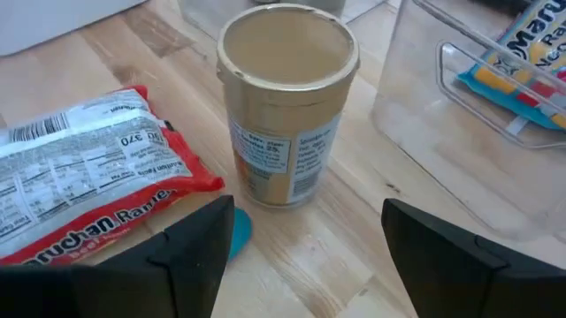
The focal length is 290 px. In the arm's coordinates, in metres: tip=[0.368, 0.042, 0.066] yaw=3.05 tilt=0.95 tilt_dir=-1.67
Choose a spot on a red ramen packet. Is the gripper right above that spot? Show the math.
Red ramen packet: at (83, 182)
Where the gripper would land: (297, 264)
Gap right in the picture ≈ -0.117 m
Gap up in the picture ≈ 0.030 m
Picture right, in the arm's axes = (cos(yaw), sin(yaw)) = (cos(3.05), sin(3.05)) = (-0.996, 0.091)
Picture up, in the arm's axes = (-sin(yaw), cos(yaw)) = (-0.091, -0.996)
Move = gap right · picture right + gap up · picture up = -0.117 · (-0.996, 0.091) + 0.030 · (-0.091, -0.996) = (0.114, -0.041) m
New position = tip + move = (0.368, 0.042) + (0.114, -0.041) = (0.482, 0.001) m
Length of the move = √(0.114² + (-0.041)²) = 0.121 m
Lined up (within 0.02 m)? 0.121 ≥ 0.02, so no
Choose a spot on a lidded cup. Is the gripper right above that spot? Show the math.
Lidded cup: at (287, 106)
Where the gripper would land: (297, 264)
Gap right in the picture ≈ -0.009 m
Gap up in the picture ≈ 0.031 m
Picture right, in the arm's axes = (cos(yaw), sin(yaw)) = (cos(3.05), sin(3.05)) = (-0.996, 0.091)
Picture up, in the arm's axes = (-sin(yaw), cos(yaw)) = (-0.091, -0.996)
Move = gap right · picture right + gap up · picture up = -0.009 · (-0.996, 0.091) + 0.031 · (-0.091, -0.996) = (0.006, -0.032) m
New position = tip + move = (0.368, 0.042) + (0.006, -0.032) = (0.374, 0.010) m
Length of the move = √(0.006² + (-0.032)²) = 0.033 m
Lined up (within 0.02 m)? 0.033 ≥ 0.02, so no
